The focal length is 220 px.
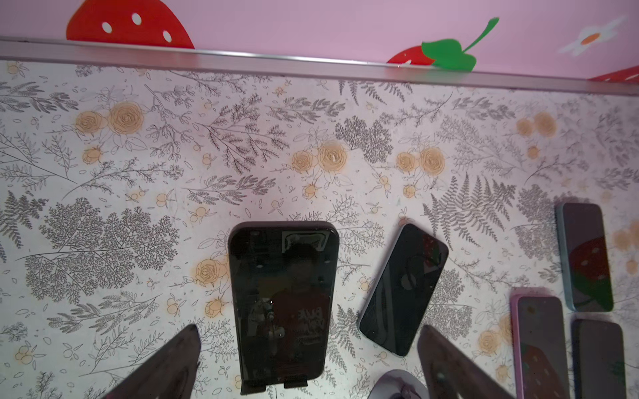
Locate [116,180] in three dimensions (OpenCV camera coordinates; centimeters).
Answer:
(-22.4, -2.9, 25.6)

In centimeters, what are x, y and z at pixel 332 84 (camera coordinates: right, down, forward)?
(2.8, -15.8, 30.9)

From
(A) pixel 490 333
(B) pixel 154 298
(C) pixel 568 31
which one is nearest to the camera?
(B) pixel 154 298

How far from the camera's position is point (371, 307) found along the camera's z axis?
0.268 m

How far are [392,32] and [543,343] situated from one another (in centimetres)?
41.4

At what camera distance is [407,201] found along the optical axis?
0.984ft

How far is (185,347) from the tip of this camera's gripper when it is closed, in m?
0.049

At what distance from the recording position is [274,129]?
28.8 cm

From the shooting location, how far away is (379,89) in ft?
1.042

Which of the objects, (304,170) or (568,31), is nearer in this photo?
(304,170)

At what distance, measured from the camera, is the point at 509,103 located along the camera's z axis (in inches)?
13.53

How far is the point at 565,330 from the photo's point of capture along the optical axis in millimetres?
304

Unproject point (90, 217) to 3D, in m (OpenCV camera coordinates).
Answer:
(-0.245, 0.010, 0.247)

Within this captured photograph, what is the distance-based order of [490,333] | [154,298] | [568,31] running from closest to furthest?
[154,298], [490,333], [568,31]

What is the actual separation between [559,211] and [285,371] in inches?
16.67

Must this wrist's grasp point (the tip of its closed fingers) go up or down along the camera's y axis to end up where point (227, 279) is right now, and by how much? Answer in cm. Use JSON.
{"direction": "down", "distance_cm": 2.8}

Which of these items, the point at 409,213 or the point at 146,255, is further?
the point at 409,213

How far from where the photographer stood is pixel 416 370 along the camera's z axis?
0.273 metres

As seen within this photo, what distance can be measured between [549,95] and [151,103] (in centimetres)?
58.3

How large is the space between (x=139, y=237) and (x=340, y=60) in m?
0.326

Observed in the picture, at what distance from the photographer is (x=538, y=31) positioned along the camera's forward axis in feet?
0.995

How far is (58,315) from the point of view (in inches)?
9.09

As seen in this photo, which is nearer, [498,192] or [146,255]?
[146,255]

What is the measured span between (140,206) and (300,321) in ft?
0.732

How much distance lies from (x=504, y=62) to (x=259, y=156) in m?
0.405

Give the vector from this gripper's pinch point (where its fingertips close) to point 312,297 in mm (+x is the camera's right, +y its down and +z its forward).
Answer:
(0, 9, 61)

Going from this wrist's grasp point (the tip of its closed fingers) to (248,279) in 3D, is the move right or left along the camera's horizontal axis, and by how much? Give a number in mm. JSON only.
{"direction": "left", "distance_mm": 41}
